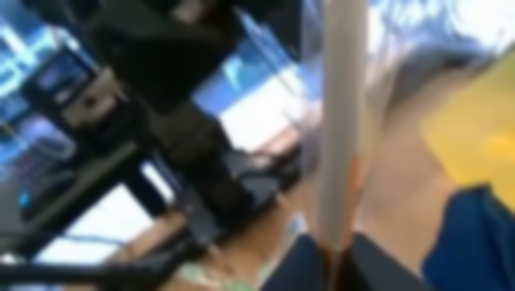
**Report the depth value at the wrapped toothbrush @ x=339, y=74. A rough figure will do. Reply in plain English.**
Looks like 8 cm.

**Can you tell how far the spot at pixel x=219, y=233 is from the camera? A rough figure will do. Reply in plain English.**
The camera is 57 cm from the spot at pixel x=219, y=233.

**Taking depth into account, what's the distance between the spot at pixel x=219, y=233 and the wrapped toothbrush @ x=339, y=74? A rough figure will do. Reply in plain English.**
~51 cm

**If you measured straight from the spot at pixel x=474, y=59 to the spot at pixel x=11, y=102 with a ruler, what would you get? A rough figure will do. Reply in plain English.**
I get 327 cm.

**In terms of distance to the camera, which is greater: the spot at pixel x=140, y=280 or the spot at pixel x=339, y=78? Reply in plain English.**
Farther: the spot at pixel x=140, y=280

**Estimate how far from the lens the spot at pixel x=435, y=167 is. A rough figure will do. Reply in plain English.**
Roughly 48 cm.

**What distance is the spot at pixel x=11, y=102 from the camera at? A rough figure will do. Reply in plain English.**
Approximately 322 cm.

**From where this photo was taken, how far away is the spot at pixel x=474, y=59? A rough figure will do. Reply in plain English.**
Roughly 60 cm from the viewpoint.

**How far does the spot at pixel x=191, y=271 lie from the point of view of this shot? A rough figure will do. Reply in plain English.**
54 cm or so.

